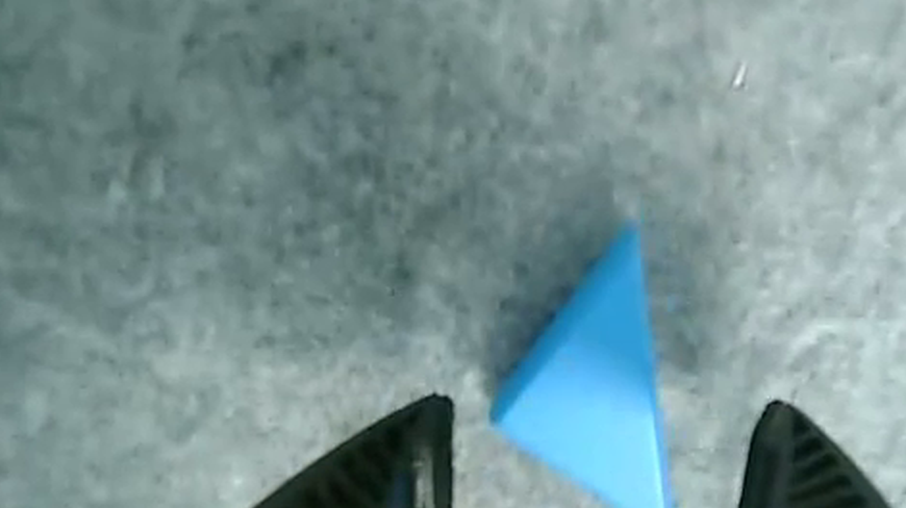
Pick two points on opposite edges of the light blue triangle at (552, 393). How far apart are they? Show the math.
Real span ~ 2.4 cm
Edge pixels: (495, 400), (655, 381)
Apparent span = sqrt((655 - 495)**2 + (400 - 381)**2) = 161 px
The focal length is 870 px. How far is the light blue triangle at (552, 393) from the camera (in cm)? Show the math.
Distance from the camera = focal length * real span / apparent span = 870 * 2.4 / 161 = 13.0 cm
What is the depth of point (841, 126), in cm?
12.4
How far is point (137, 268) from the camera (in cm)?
12.9
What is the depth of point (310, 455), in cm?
13.6
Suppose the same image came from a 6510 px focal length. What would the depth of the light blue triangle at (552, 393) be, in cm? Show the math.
Distance from the camera = focal length * real span / apparent span = 6510 * 2.4 / 161 = 97.0 cm
